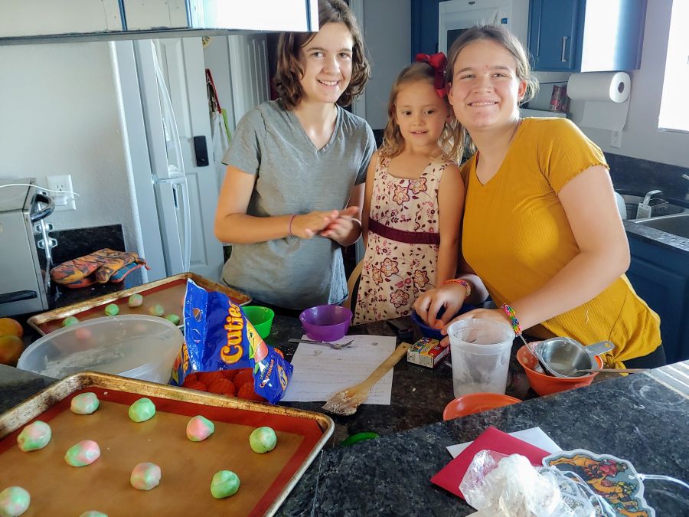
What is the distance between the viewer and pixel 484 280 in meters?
1.36

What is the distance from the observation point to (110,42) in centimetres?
175

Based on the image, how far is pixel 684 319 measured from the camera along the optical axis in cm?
208

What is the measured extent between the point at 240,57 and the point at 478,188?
9.81ft

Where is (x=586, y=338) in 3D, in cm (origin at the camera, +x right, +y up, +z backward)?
(56, -19, -122)

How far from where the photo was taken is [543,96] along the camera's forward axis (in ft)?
10.8

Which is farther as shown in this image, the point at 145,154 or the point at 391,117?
the point at 145,154

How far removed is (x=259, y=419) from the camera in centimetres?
72

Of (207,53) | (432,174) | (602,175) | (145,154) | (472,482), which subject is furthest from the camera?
(207,53)

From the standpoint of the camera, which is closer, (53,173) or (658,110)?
(53,173)

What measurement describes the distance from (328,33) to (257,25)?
866 millimetres

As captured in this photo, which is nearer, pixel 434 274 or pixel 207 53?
pixel 434 274

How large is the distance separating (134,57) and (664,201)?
2504 mm

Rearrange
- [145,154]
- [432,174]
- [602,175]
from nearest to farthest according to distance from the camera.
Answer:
[602,175] → [432,174] → [145,154]

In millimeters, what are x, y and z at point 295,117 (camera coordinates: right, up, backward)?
(-147, 418, -1566)

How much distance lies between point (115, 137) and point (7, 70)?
37 cm

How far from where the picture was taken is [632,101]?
108 inches

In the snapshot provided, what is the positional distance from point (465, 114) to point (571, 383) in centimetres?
66

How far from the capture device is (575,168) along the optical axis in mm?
1105

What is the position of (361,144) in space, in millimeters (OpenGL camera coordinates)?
(55, 363, -1679)

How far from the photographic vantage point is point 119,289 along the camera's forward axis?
5.26 ft

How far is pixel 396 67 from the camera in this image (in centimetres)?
420

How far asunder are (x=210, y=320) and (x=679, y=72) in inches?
107
